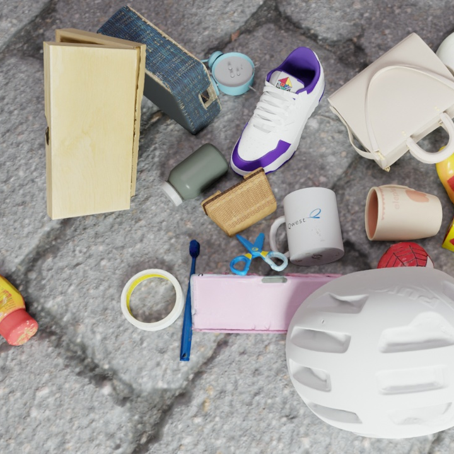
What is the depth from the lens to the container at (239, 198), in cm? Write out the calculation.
Edges: (206, 215), (268, 179)
Real size across the view ≈ 11.3 cm
Apparent size = √((268 - 206)² + (215 - 179)²) = 72 px
Focal length ≈ 580 px
Distance from the camera = focal length · real size / apparent size = 580 · 11.3 / 72 = 91.0 cm
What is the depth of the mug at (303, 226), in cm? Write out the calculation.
Edges: (307, 187), (307, 266)
Real size across the view ≈ 12.2 cm
Apparent size = 266 - 187 = 79 px
Distance from the camera = focal length · real size / apparent size = 580 · 12.2 / 79 = 89.6 cm
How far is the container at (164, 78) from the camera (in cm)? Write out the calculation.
Edges: (106, 21), (216, 116)
Real size across the view ≈ 24.2 cm
Apparent size = √((216 - 106)² + (116 - 21)²) = 145 px
Distance from the camera = focal length · real size / apparent size = 580 · 24.2 / 145 = 96.8 cm
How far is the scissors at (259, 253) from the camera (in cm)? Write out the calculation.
Edges: (230, 262), (288, 262)
Real size across the view ≈ 8.8 cm
Apparent size = 288 - 230 = 58 px
Distance from the camera = focal length · real size / apparent size = 580 · 8.8 / 58 = 88.0 cm
